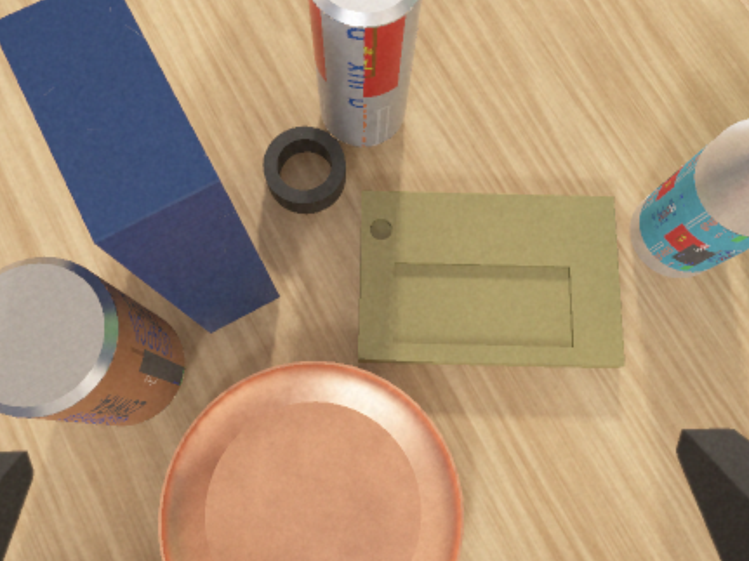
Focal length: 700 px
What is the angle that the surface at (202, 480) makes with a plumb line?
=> Around 67°
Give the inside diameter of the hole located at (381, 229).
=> Around 13 mm
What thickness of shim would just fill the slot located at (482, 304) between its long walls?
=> Around 47 mm
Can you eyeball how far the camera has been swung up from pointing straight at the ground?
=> Around 13°
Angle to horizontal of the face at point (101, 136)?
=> Around 0°
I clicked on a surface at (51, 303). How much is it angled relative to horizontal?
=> Around 0°
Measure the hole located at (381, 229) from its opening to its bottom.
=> Around 5 mm
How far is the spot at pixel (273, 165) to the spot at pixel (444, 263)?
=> Around 114 mm
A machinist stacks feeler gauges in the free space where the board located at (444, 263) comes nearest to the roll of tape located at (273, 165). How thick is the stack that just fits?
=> Around 12 mm
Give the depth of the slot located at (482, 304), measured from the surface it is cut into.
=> Around 3 mm
